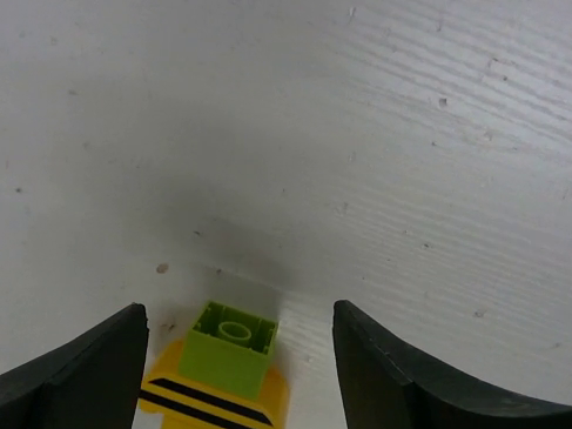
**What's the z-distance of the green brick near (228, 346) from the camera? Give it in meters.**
Its depth is about 0.167 m.

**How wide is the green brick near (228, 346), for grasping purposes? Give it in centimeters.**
Looks like 3.0 cm.

